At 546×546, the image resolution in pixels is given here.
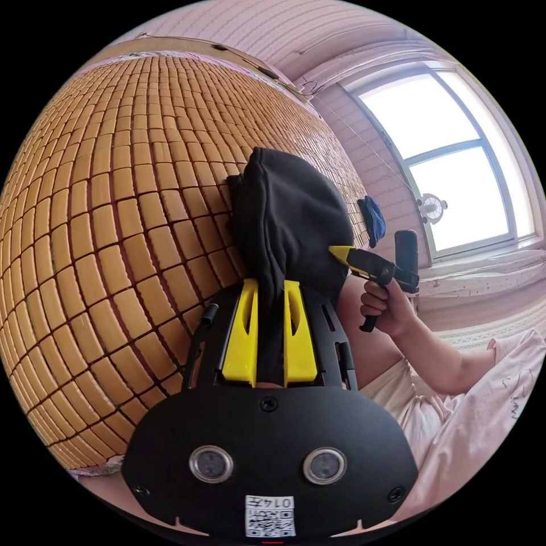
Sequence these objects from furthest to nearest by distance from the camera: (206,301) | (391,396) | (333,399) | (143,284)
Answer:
(391,396) → (206,301) → (143,284) → (333,399)

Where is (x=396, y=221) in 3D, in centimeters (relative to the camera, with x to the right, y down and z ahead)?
(113.1, -53.8, 118.2)

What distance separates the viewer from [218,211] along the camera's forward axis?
6.25 inches

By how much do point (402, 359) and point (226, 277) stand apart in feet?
1.205

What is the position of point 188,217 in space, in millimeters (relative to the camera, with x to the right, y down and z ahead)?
(-84, -60, 135)

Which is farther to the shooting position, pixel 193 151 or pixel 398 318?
pixel 398 318

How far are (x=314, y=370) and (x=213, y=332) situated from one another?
0.175 feet

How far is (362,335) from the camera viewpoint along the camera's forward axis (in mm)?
299

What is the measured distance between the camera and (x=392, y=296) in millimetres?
201

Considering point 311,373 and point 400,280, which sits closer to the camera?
point 311,373

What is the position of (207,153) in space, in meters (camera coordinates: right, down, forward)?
(-0.088, -0.161, 0.158)

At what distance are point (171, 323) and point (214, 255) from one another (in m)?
0.075

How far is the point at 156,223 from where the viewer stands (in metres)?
0.113

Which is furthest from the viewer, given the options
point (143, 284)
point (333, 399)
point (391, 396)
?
point (391, 396)

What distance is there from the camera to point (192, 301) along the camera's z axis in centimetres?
12.6

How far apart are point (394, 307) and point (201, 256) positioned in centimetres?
27.2

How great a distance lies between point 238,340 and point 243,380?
0.021m

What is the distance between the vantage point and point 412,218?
1.080m

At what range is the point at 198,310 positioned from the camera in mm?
128

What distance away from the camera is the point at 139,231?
102 mm

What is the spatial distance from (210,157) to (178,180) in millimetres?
61

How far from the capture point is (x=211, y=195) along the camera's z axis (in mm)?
156

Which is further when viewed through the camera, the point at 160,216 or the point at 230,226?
the point at 230,226
